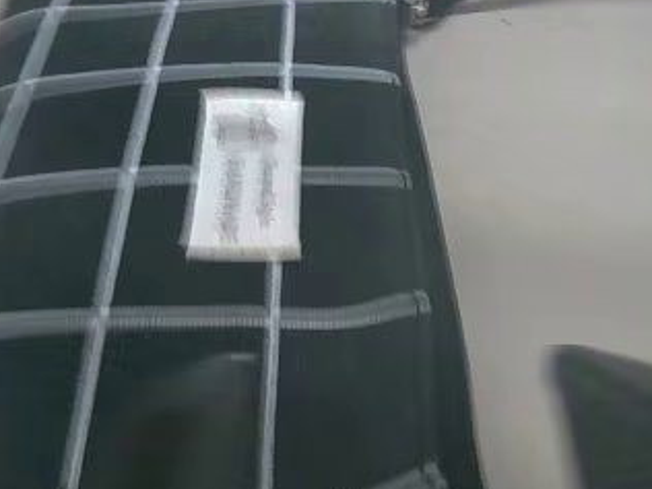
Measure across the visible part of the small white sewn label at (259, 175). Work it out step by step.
True span ≈ 2.2 cm
Endpoints: (194, 174), (299, 176)
Span in pixels = √((299 − 194)² + (176 − 174)²) = 105 px
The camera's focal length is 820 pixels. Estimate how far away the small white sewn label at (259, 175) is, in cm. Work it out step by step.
Depth = focal length × true span / span in pixels = 820 × 2.2 / 105 = 17.2 cm
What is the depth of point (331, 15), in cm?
21.8
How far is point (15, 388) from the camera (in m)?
0.147
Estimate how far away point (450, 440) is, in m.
0.135
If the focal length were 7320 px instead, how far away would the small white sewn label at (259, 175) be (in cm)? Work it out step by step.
Depth = focal length × true span / span in pixels = 7320 × 2.2 / 105 = 153.4 cm
